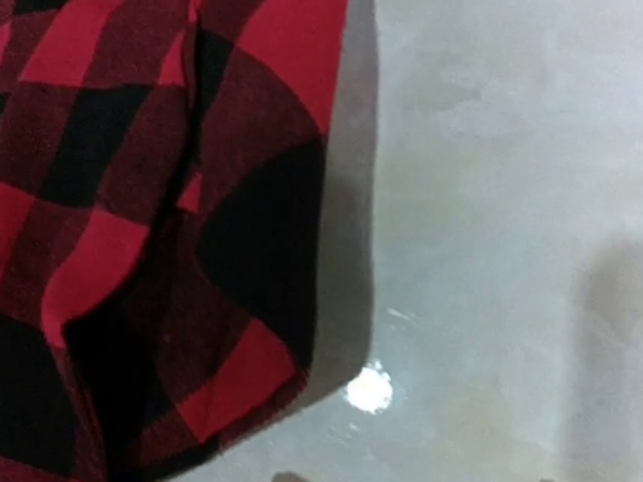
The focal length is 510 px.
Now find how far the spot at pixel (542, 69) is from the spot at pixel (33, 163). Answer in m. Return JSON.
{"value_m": 0.157}

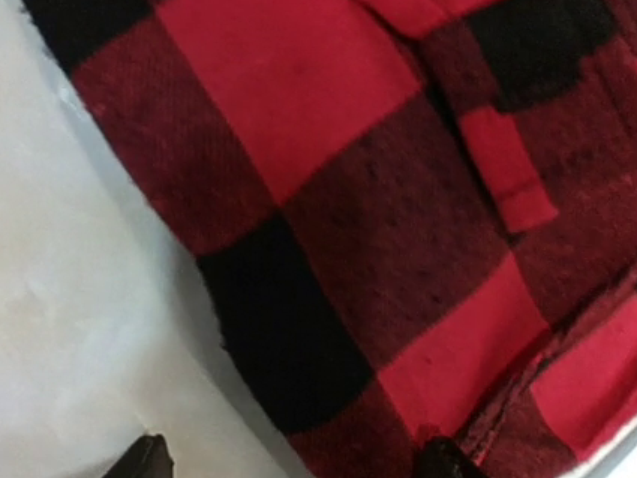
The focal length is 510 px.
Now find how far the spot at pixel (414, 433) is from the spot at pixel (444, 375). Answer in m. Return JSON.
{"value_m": 0.014}

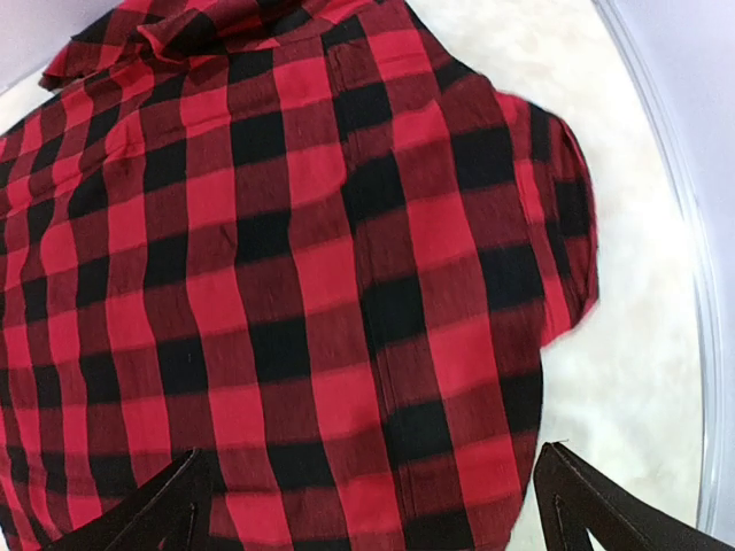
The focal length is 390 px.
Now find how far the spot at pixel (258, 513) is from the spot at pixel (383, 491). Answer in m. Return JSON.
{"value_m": 0.087}

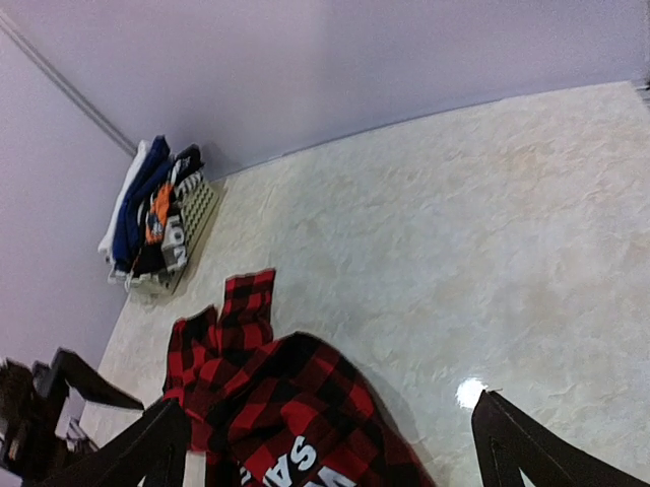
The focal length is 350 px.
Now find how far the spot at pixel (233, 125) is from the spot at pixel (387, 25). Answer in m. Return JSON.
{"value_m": 0.409}

